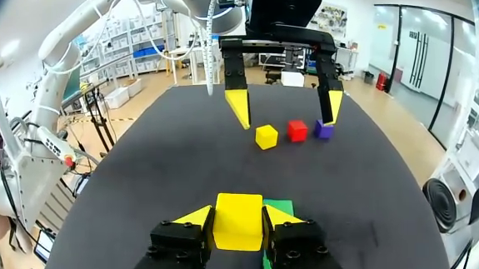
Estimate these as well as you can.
1. What is the distance between the camera and the red cube at 297,129?
a. 13in
b. 7in
a.
2. Quick one: is the yellow cube at 266,133 under 3in wide?
a. Yes
b. No
a.
3. What's the depth of the yellow cube at 266,133 in this frame?
a. 12in
b. 8in
a.
